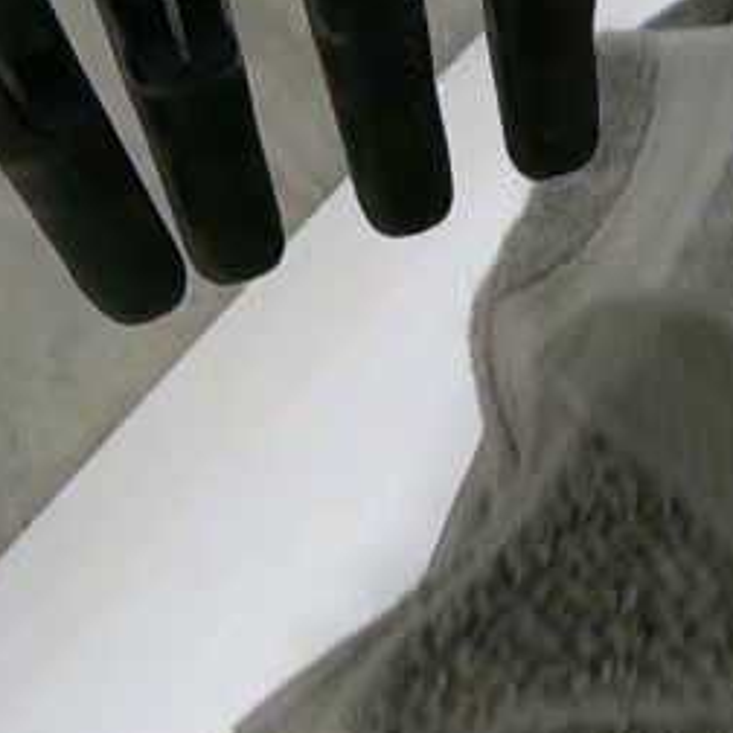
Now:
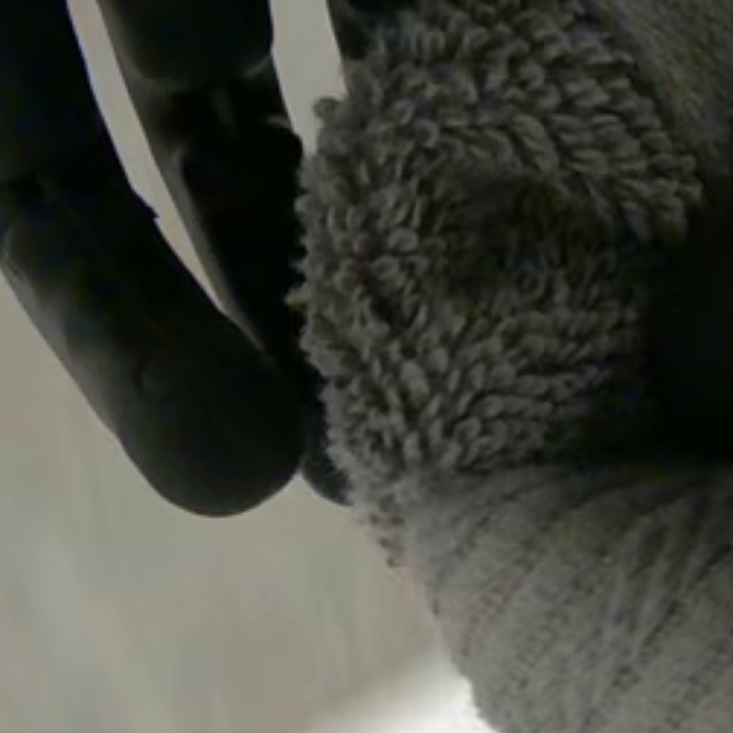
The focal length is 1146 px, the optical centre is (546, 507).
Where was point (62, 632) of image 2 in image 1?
out of view
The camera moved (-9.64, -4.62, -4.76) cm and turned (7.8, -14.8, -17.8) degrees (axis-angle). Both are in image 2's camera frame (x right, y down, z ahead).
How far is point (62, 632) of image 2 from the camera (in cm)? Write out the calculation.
In image 1: out of view, so can't triangulate
Estimated depth ≈ 60.1 cm
